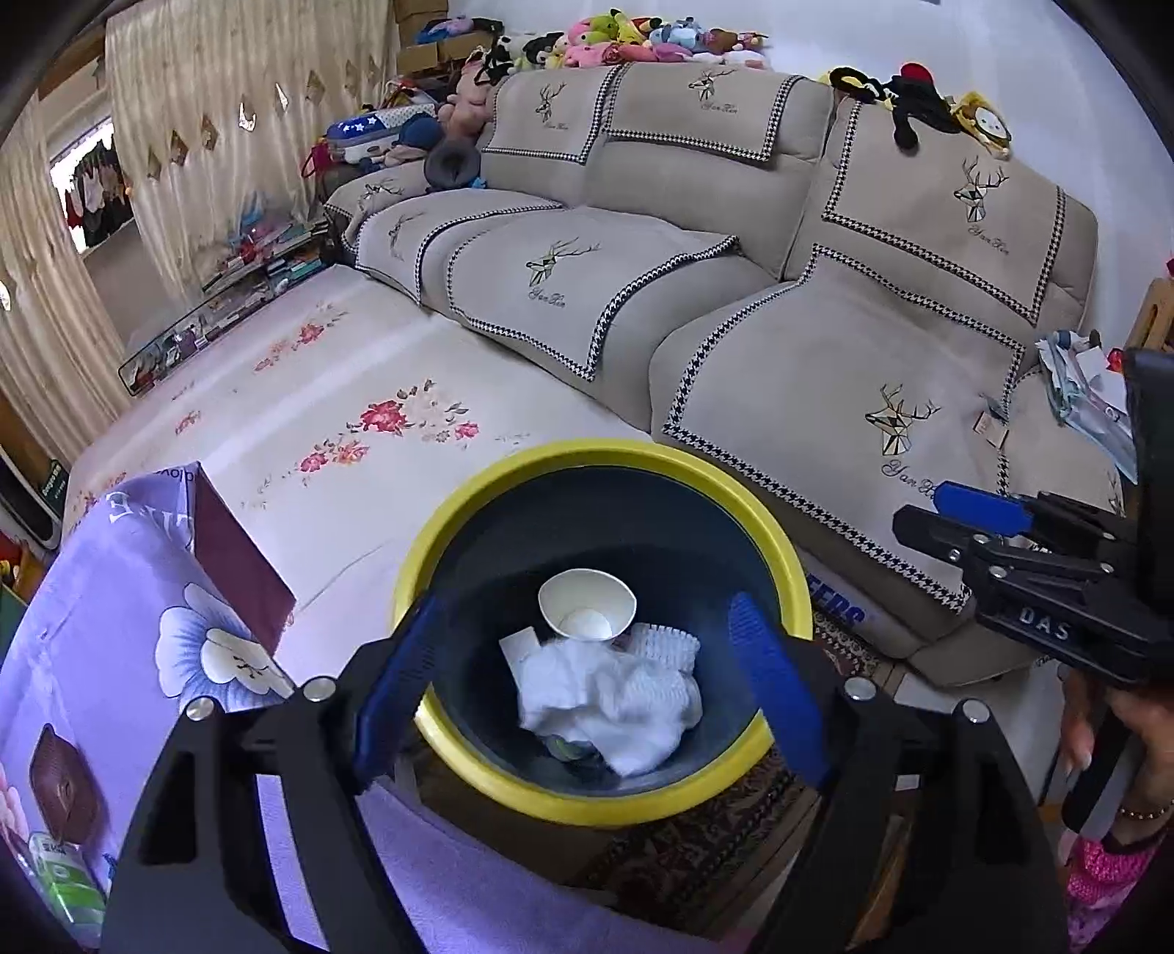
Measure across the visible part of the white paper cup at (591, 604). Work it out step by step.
Physical size ≈ 8.1 cm
Endpoints: (538, 604), (636, 604)
Size in pixels = 636 − 538 = 98 px
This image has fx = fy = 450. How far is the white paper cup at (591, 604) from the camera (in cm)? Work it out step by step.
Depth = focal length × physical size ÷ size in pixels = 450 × 8.1 ÷ 98 = 37.2 cm
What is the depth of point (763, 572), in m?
0.263
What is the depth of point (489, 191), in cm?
142.9
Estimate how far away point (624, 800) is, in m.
0.170
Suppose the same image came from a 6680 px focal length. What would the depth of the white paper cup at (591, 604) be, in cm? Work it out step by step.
Depth = focal length × physical size ÷ size in pixels = 6680 × 8.1 ÷ 98 = 552.1 cm
